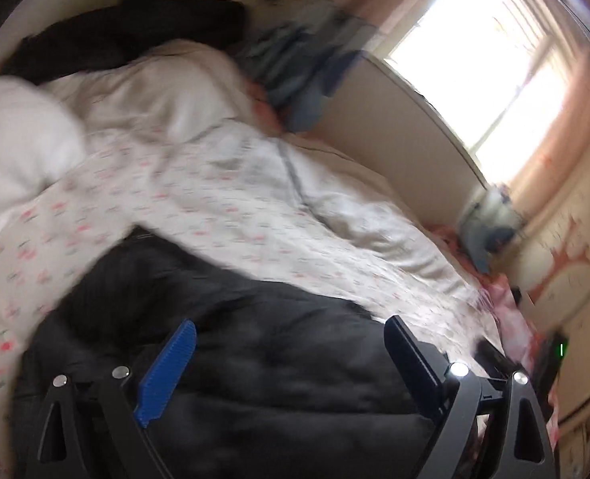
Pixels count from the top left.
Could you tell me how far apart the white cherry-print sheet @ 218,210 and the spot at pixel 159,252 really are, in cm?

17.5

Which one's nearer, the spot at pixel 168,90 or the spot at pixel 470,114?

spot at pixel 168,90

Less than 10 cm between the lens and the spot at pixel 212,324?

No.

